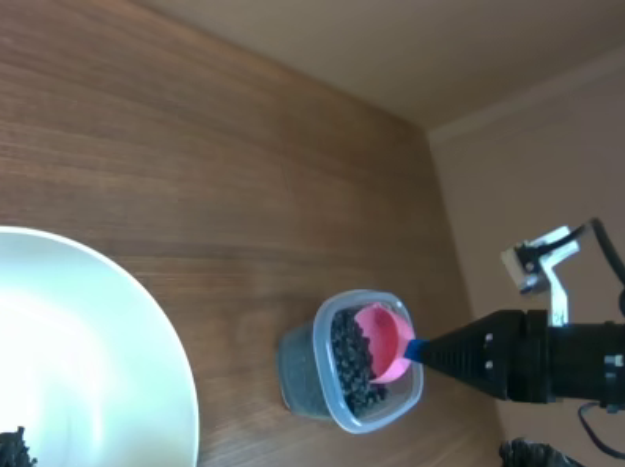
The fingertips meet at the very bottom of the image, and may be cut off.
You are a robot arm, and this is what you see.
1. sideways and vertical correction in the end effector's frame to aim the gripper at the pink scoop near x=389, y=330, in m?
Right 0.101m; down 0.174m.
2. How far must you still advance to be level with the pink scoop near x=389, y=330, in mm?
336mm.
